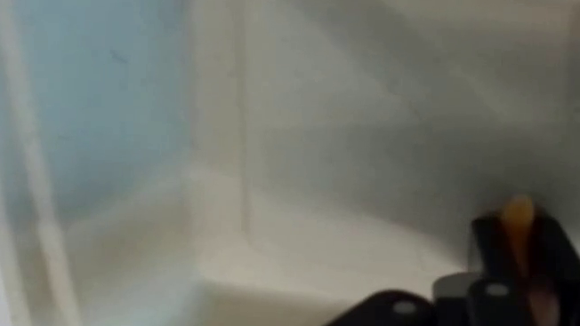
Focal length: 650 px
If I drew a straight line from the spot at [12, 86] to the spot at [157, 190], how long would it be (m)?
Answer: 0.040
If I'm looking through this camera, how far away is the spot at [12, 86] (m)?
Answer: 0.167
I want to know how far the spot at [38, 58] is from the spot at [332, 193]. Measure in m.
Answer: 0.075
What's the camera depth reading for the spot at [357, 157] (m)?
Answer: 0.166
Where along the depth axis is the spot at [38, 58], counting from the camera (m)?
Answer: 0.162
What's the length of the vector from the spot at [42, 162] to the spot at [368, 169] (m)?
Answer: 0.081
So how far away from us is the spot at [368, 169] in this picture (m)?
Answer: 0.167
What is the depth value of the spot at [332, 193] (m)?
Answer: 0.172
